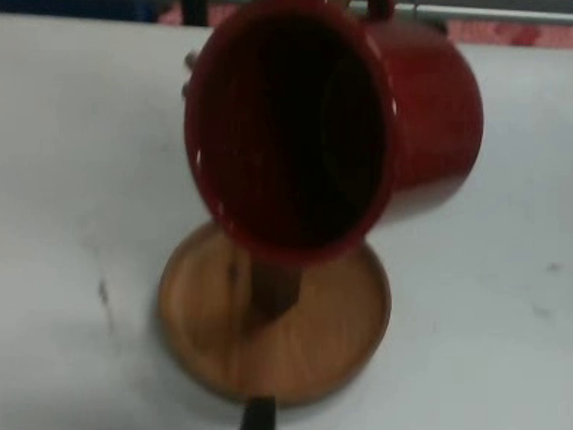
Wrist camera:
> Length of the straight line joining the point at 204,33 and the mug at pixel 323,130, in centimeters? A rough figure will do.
The distance is about 37 cm.
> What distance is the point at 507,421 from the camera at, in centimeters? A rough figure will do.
Maybe 53 cm.
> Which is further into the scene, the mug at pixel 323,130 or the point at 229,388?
the point at 229,388
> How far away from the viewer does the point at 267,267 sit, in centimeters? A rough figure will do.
53 cm, roughly.
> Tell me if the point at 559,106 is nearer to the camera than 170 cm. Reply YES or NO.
YES.
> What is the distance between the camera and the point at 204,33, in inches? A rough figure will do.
That's 30 in.
